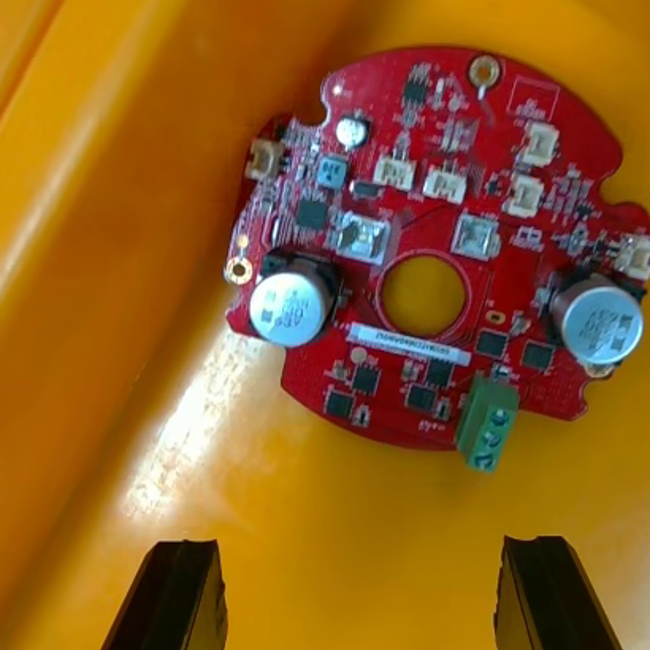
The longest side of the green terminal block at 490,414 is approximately 19mm.
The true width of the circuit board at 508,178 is 85mm.
